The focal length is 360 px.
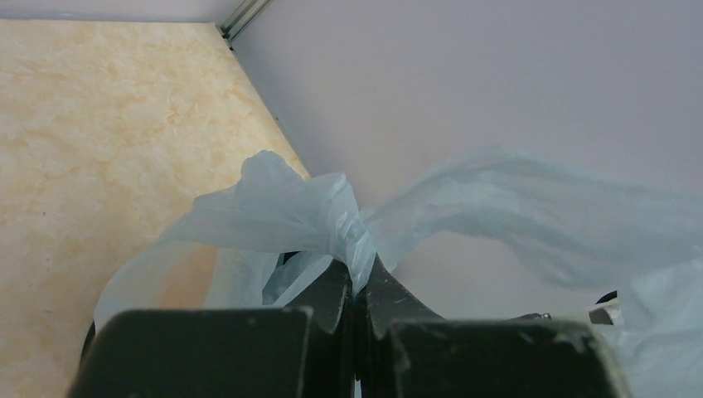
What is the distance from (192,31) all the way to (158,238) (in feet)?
1.45

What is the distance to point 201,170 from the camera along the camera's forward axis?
596mm

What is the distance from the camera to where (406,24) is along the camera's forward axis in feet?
2.23

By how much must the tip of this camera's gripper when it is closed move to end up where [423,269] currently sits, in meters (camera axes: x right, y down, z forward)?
(0.155, 0.148, 0.698)

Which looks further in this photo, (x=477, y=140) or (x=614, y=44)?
(x=477, y=140)

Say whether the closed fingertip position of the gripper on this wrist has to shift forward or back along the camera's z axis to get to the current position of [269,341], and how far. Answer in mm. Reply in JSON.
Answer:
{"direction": "back", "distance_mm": 116}

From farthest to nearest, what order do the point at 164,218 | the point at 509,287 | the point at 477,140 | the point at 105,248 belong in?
the point at 509,287 > the point at 477,140 > the point at 164,218 > the point at 105,248

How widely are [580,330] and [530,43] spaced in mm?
703

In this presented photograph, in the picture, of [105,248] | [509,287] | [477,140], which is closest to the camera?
[105,248]

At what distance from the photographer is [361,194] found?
0.87m

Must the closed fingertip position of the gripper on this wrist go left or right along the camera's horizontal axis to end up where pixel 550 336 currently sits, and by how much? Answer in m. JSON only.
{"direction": "right", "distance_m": 0.018}

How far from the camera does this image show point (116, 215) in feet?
1.53

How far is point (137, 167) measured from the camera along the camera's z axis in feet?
1.68

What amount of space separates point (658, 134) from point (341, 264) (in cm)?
70.9

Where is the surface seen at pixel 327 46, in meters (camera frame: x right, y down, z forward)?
(-0.063, -0.323, 0.758)

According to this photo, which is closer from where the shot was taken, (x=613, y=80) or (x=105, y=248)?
(x=105, y=248)

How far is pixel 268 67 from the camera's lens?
0.83 meters

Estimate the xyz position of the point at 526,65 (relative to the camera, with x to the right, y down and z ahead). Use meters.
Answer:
(0.301, -0.238, 0.631)

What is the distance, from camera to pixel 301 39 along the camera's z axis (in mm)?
772

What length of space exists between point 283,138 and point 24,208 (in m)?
0.47

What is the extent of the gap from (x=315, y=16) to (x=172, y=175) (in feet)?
1.44

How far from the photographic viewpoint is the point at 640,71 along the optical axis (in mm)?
568

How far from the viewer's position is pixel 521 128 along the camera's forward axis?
675 mm

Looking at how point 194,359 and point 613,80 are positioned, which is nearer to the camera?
point 194,359

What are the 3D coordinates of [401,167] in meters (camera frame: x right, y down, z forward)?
(0.099, -0.070, 0.806)

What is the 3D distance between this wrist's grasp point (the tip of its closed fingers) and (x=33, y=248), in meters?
0.43

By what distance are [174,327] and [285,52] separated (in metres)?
0.85
